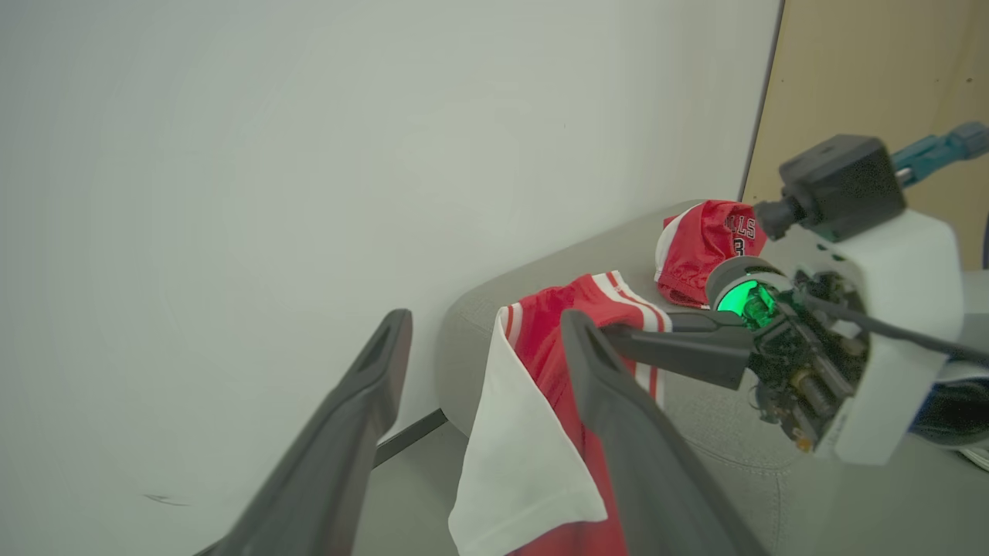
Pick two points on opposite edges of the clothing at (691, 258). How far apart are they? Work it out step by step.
Actual size ≈ 15.1 cm
Endpoints: (660, 291), (744, 204)
Size in the image = sqrt((744 - 660)^2 + (291 - 204)^2) = 121 px
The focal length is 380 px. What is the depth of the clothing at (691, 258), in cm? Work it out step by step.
Depth = focal length * actual size / size in the image = 380 * 15.1 / 121 = 47.4 cm
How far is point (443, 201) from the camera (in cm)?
61.1
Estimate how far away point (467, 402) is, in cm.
58.7
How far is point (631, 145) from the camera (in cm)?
91.7
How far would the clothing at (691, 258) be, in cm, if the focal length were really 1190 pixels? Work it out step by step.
Depth = focal length * actual size / size in the image = 1190 * 15.1 / 121 = 148.5 cm
